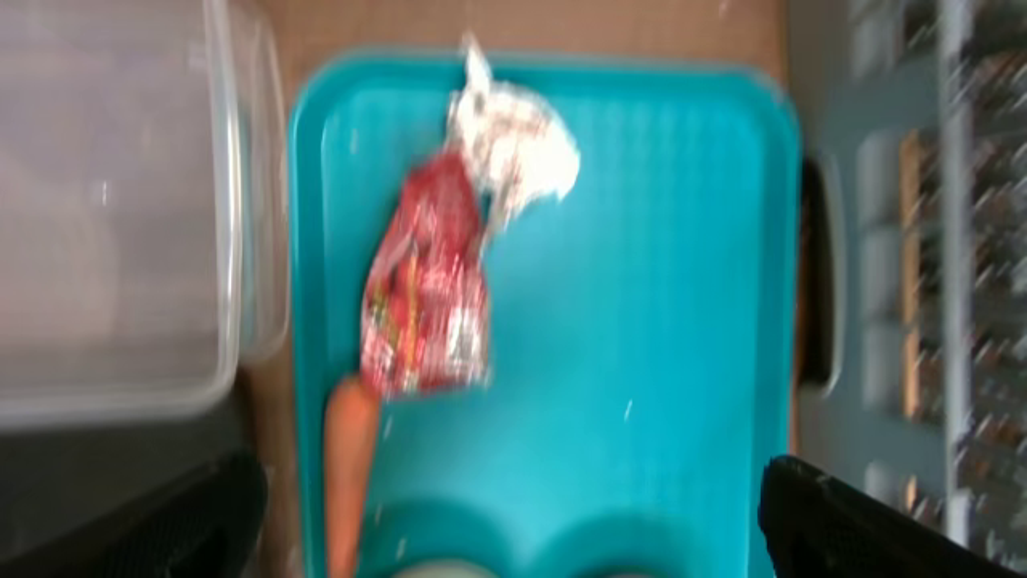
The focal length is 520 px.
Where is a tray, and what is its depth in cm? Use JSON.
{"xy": [572, 472], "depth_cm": 33.3}
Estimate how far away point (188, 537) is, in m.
0.07
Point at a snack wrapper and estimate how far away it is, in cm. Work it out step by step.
Position in the image: (426, 294)
Edges: (425, 166), (425, 392)
Apparent size = 392 − 166 = 226 px
True size ≈ 12.3 cm
Depth = focal length × true size / apparent size = 520 × 12.3 / 226 = 28.3 cm
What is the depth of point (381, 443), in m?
0.31
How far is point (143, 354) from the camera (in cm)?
28.7
